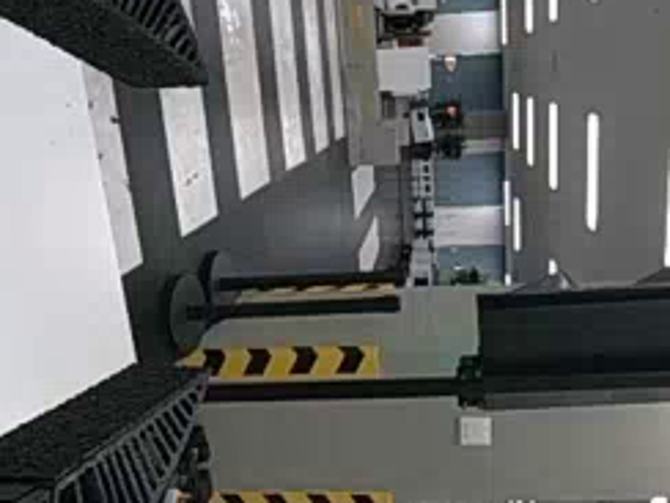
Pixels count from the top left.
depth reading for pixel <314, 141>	5.00 m
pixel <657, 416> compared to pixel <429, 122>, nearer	pixel <657, 416>
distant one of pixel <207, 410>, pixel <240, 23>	pixel <240, 23>
